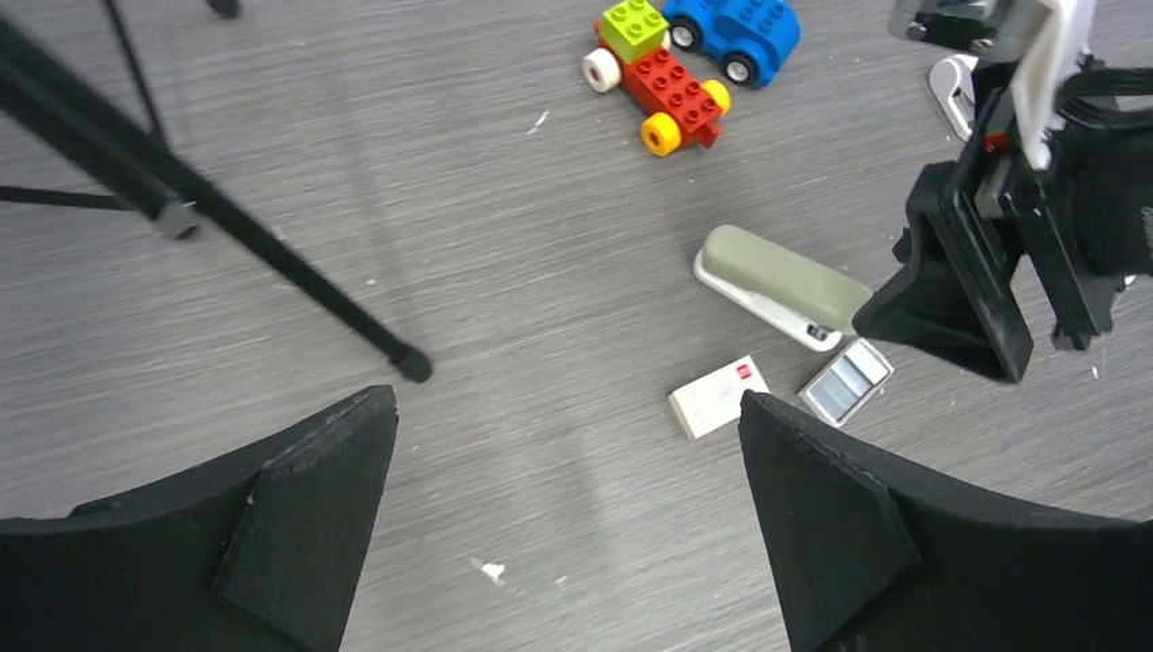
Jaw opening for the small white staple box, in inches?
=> 1.2 inches
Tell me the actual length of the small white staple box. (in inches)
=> 2.3 inches
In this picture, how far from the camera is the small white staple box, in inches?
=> 13.9 inches
